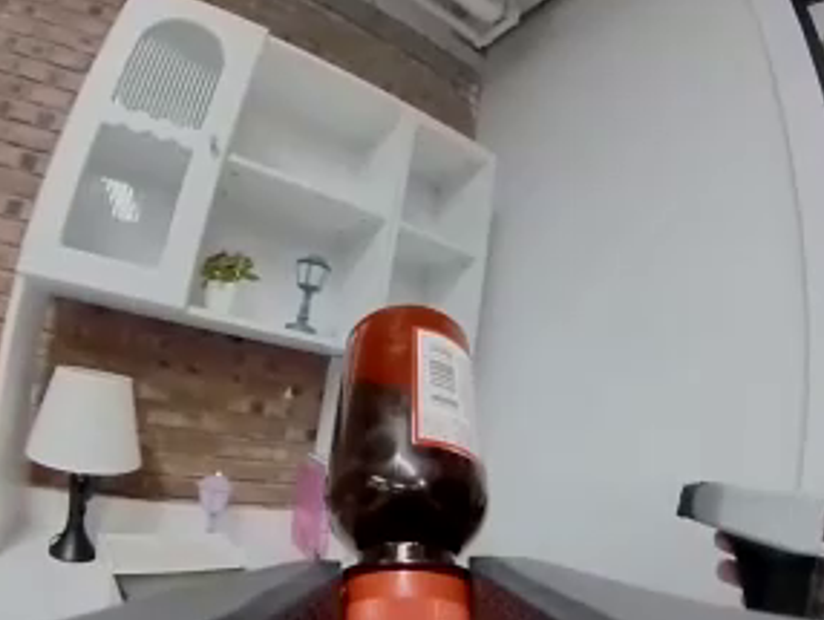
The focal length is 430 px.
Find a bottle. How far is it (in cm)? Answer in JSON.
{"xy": [410, 500], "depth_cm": 10.7}
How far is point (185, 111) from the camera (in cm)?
75.4
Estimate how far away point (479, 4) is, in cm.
129.3
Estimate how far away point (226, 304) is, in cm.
83.3
